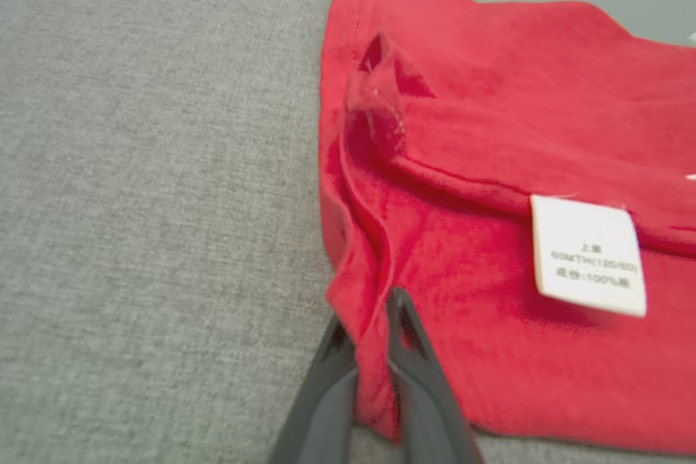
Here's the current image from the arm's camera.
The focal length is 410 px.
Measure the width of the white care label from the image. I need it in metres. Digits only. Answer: 0.028
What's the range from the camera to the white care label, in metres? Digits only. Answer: 0.103
